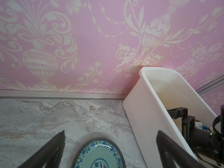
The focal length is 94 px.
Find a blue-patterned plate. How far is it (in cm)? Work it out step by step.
Pixel: (99, 155)
Endpoints: (77, 152), (121, 152)
Apparent size = 121 − 77 = 44 px
Real size ≈ 13.0 cm
Depth = focal length × real size / apparent size = 94 × 13.0 / 44 = 27.8 cm
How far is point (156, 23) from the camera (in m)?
0.238
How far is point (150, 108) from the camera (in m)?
0.274
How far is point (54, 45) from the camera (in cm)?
22.8
